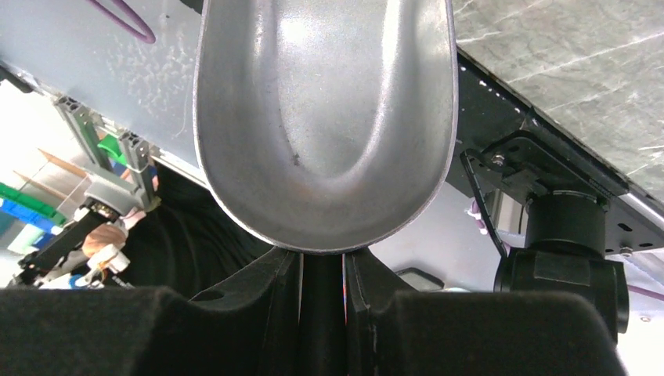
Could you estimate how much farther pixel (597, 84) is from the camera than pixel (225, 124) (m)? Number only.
0.123
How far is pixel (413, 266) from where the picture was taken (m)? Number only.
0.640
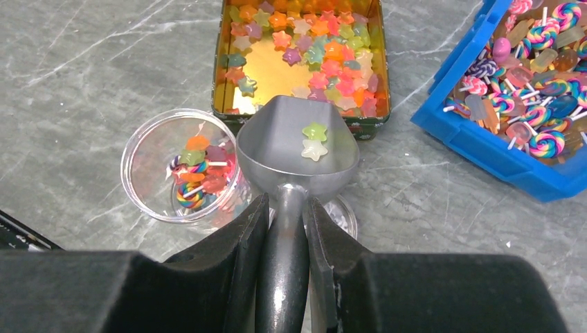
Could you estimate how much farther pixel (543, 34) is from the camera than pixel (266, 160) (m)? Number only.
0.133
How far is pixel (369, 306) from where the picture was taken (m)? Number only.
0.034
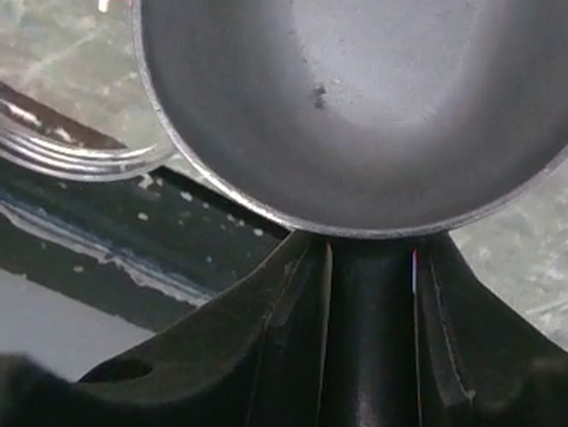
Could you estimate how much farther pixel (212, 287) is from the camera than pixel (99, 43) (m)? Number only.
0.101
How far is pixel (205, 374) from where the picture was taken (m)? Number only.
0.070
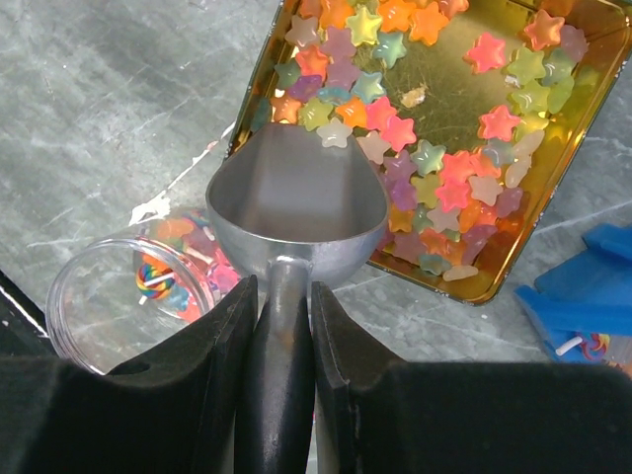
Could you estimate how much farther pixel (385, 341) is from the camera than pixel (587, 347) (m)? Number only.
0.073
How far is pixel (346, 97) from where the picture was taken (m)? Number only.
0.263
